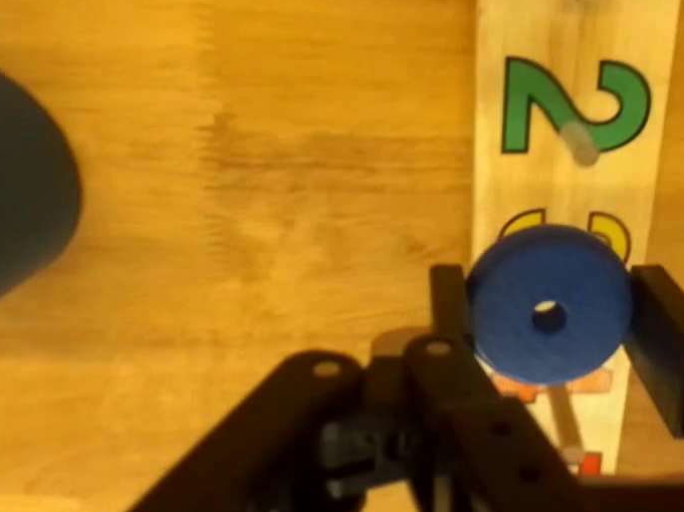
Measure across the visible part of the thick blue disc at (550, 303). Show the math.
Actual span ≈ 3.6 cm
Edges: (548, 223), (554, 385)
Span in the image = √((554 − 548)² + (385 − 223)²) = 162 px
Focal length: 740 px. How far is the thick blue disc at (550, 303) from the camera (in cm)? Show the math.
Depth = focal length × actual span / span in the image = 740 × 3.6 / 162 = 16.4 cm
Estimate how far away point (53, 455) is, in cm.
27.4
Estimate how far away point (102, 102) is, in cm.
22.0
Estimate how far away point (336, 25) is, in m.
0.211
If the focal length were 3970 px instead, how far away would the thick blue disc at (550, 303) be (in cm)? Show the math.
Depth = focal length × actual span / span in the image = 3970 × 3.6 / 162 = 88.2 cm
